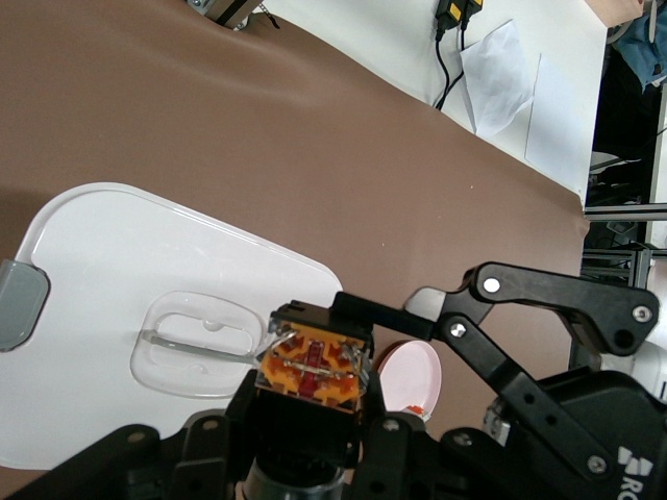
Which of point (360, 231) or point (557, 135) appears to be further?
point (557, 135)

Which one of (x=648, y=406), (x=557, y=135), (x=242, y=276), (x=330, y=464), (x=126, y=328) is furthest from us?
(x=557, y=135)

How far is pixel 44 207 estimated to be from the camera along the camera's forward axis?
314 millimetres

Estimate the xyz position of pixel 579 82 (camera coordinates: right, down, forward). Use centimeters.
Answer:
(72.2, -51.0, 118.8)

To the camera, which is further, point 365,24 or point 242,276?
point 365,24

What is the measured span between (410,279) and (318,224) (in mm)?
236

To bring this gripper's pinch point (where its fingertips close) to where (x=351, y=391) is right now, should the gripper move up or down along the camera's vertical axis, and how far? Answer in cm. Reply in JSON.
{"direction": "up", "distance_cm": 1.8}

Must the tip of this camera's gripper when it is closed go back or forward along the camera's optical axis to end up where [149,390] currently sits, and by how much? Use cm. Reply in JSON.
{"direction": "forward", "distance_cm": 19.4}

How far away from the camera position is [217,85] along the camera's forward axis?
0.536 metres

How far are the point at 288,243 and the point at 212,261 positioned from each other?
229 millimetres

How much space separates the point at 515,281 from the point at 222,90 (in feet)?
1.620

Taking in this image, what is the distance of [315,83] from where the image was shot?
62.9cm

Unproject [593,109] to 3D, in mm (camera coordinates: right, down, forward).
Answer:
(801, -451, 1249)

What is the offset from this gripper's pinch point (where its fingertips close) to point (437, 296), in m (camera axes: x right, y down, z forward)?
(0.053, -0.044, 0.007)

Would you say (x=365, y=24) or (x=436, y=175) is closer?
(x=365, y=24)

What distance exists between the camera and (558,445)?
0.147 metres

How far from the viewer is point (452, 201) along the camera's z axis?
0.843 meters

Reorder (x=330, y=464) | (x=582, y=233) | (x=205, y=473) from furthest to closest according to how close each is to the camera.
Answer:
1. (x=582, y=233)
2. (x=330, y=464)
3. (x=205, y=473)

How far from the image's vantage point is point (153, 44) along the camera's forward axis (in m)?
0.487

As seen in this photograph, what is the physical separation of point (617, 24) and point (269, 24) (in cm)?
131.1

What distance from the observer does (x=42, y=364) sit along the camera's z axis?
0.309 m

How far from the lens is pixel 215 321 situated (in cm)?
39.3

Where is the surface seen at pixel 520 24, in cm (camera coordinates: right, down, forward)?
(45.1, -56.5, 98.3)

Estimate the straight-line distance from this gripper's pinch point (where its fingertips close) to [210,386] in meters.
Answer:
0.263

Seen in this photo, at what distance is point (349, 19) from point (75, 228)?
559mm

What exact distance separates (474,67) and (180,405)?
0.855 metres

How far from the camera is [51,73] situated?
16.88 inches
